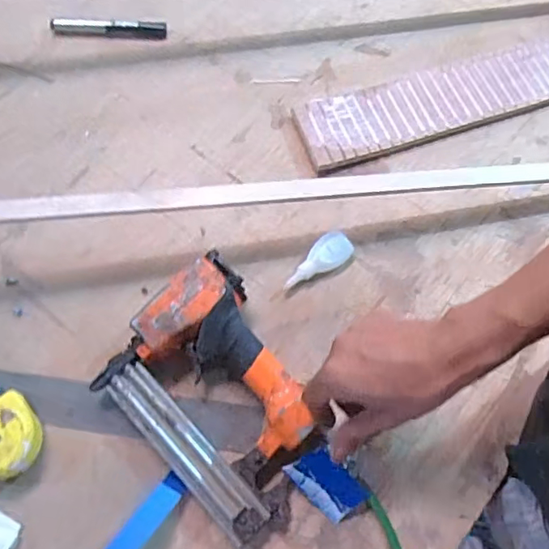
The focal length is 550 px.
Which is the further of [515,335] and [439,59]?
[439,59]

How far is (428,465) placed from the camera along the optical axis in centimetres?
52.5

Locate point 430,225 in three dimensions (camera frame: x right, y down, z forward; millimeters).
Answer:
(175, -55, 615)

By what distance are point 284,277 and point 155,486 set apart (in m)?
0.24

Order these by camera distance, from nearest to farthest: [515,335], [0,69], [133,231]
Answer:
[515,335]
[133,231]
[0,69]

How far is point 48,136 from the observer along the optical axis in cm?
63.8

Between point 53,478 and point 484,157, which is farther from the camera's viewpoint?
point 484,157

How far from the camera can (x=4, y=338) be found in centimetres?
54.7

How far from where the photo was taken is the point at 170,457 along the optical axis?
0.49 meters

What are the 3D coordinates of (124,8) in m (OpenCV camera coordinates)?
(-0.183, -0.324, 0.668)

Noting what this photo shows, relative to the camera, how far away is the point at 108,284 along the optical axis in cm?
57.5

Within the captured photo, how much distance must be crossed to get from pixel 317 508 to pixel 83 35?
0.60m

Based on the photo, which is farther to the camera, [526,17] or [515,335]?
[526,17]

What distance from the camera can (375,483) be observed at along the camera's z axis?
51.6 cm

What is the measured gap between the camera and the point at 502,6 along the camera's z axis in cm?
70.7

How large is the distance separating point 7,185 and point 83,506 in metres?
0.37

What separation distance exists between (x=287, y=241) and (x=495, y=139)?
273 mm

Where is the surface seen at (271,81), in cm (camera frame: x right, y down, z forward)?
(-0.3, -23.6, 67.2)

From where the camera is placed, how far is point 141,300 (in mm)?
570

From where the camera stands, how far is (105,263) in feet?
1.90

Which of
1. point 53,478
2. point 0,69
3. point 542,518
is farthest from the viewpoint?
point 0,69

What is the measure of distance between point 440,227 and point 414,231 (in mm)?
30

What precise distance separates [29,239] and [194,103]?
9.56 inches
